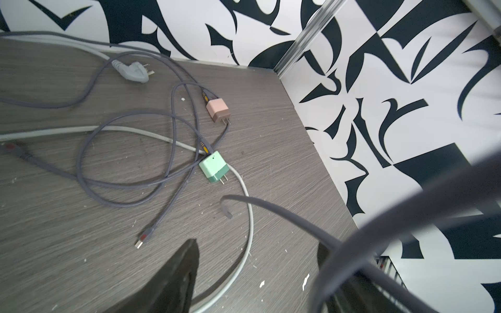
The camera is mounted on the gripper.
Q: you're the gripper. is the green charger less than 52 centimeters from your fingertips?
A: Yes
